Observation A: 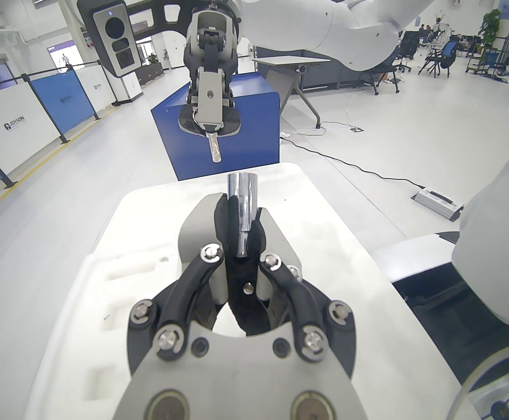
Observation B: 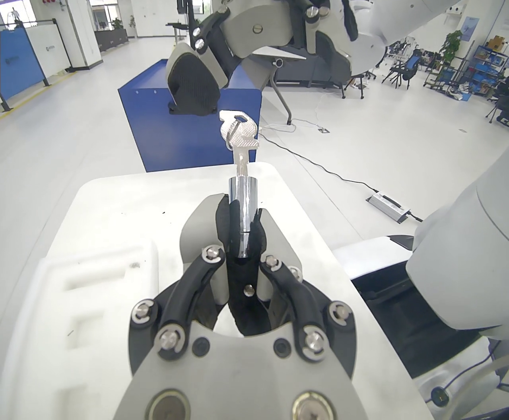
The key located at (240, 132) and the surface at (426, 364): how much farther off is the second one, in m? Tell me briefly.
Around 0.329m, I think.

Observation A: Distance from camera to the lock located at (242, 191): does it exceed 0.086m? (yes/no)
Yes.

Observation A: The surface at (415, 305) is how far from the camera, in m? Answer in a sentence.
Its depth is about 0.565m.

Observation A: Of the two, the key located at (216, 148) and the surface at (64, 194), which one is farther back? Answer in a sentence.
It's the surface at (64, 194).

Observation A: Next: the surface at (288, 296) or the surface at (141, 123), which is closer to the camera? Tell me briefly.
The surface at (288, 296).

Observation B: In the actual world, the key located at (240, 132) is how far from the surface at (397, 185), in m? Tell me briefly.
About 2.100m, straight-line.

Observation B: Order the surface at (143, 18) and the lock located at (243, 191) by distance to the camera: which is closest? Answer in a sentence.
The lock located at (243, 191) is in front.

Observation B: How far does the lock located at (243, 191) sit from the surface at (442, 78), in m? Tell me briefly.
Roughly 7.239m.

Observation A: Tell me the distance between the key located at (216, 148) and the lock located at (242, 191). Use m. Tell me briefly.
Estimated: 0.074m.

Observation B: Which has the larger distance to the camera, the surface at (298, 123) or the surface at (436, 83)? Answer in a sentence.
That would be the surface at (436, 83).

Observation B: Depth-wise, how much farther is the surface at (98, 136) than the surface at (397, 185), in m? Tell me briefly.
Close to 0.308m.

